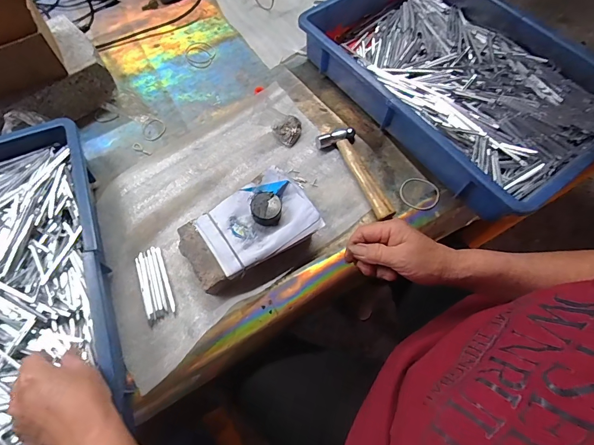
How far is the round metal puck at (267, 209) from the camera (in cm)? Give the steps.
Edge pixels: (264, 191), (265, 226)
True span ~ 4.4 cm
Span in the image = sqrt((265 - 264)**2 + (226 - 191)**2) = 35 px
Focal length ~ 350 px
Depth = focal length * true span / span in the image = 350 * 4.4 / 35 = 44.0 cm
